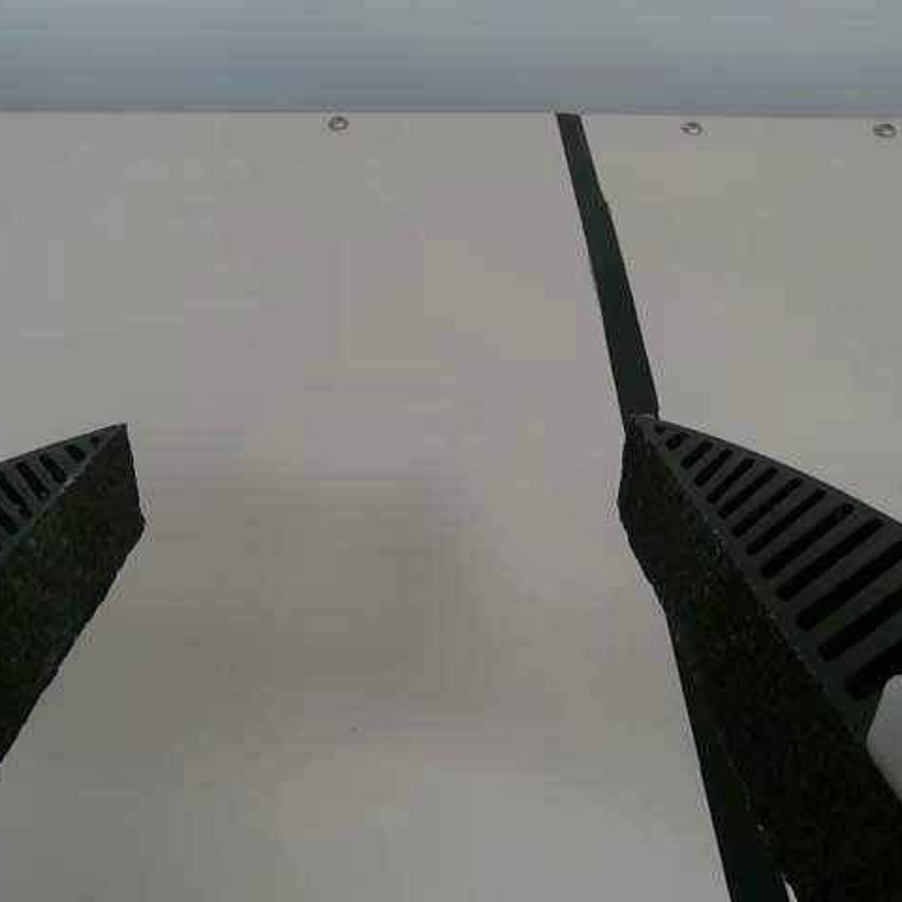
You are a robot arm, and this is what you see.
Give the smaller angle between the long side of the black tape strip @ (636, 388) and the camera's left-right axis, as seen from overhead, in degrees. 89
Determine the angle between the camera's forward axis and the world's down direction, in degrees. 38
